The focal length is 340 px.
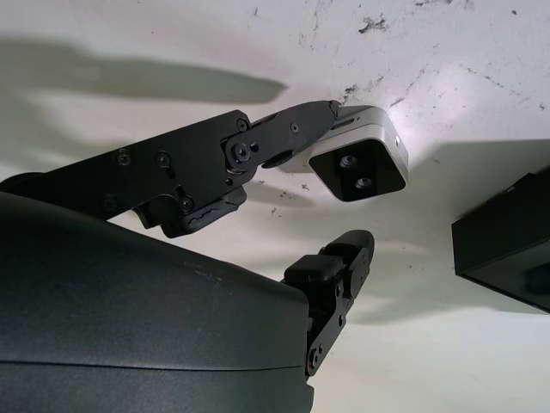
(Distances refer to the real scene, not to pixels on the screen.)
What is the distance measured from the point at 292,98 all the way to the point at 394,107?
5.0cm

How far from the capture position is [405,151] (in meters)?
0.178

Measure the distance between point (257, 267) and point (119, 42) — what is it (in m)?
0.248

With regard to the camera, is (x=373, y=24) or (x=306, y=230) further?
(x=306, y=230)

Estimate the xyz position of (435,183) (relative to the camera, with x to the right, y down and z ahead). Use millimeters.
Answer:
(90, -14, 198)

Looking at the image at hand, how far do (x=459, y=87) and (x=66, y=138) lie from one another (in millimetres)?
254

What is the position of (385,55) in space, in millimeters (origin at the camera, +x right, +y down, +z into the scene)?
(44, -64, 143)

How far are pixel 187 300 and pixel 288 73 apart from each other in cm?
12.8

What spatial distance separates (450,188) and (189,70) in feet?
0.527

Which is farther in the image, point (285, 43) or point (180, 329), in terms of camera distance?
point (285, 43)

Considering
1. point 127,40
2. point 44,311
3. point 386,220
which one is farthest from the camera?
point 386,220

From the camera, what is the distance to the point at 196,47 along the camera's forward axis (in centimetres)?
16.1

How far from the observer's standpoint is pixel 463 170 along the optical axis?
0.185m

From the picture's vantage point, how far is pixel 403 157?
17.4cm

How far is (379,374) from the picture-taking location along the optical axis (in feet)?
2.214

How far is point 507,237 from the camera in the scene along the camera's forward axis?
0.175 metres

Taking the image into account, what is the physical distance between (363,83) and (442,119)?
0.042 m

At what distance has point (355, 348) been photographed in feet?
1.797

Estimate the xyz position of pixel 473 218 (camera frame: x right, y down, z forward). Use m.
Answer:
(0.116, 0.006, 0.203)

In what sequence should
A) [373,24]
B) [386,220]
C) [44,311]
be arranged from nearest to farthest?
[44,311] < [373,24] < [386,220]

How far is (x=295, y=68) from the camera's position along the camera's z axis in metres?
0.158

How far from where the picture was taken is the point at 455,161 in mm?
180

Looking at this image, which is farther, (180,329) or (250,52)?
(250,52)
